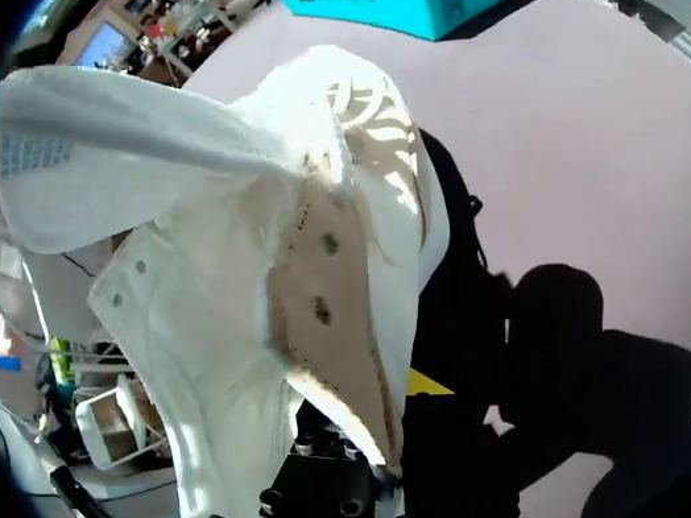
Where along the depth axis is the spot at pixel x=547, y=305, counting from the camera? Measure in cm. Format: JSON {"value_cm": 14.9}
Which is at less depth: the spot at pixel x=311, y=46 or the spot at pixel x=449, y=137? Format: JSON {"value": "spot at pixel x=449, y=137"}
Does the spot at pixel x=501, y=203 sit beyond the 7 cm mark from the camera? Format: JSON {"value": true}
How distant is the spot at pixel x=501, y=203 from the spot at pixel x=575, y=149? Measure in cm. Format: JSON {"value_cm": 8.8}
